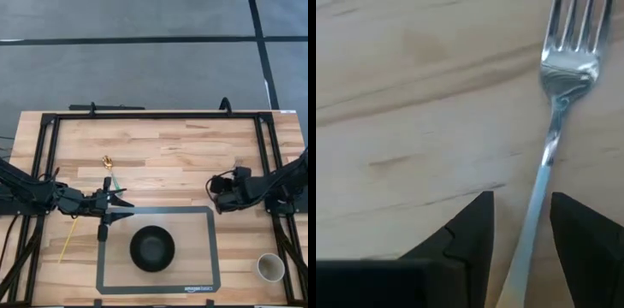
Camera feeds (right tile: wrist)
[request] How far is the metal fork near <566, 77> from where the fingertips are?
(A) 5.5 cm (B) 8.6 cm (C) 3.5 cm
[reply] (A) 5.5 cm
